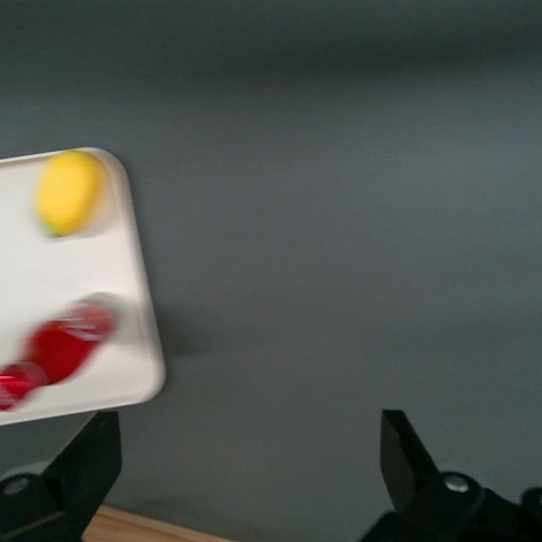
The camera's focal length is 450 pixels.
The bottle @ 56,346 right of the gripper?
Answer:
No.
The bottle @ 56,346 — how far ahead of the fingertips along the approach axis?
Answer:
Approximately 196 mm.
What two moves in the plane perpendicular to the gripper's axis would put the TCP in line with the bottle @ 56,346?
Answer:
Left 165 mm; down 37 mm.
